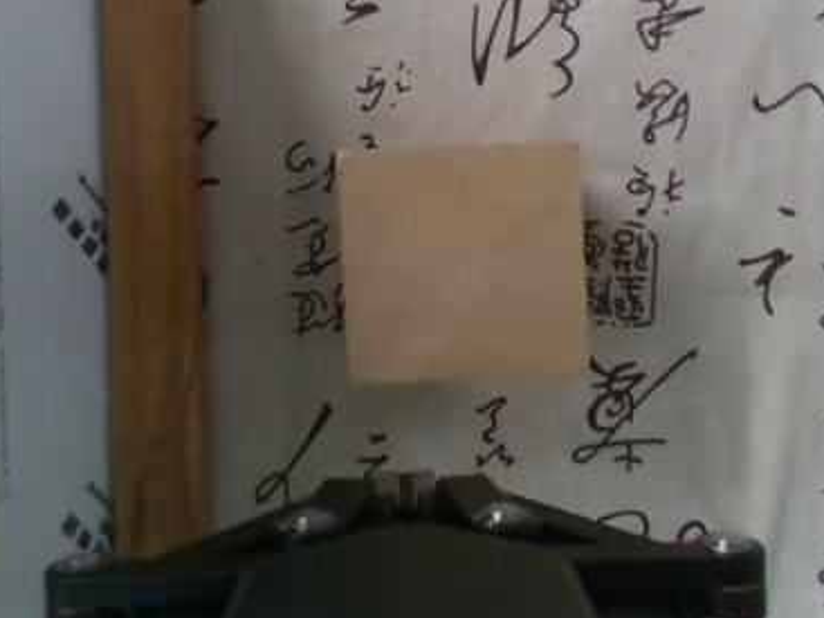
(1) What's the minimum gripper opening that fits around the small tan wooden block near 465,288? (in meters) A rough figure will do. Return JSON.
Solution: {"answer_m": 0.06}
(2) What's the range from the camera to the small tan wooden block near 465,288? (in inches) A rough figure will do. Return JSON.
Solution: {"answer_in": 10}
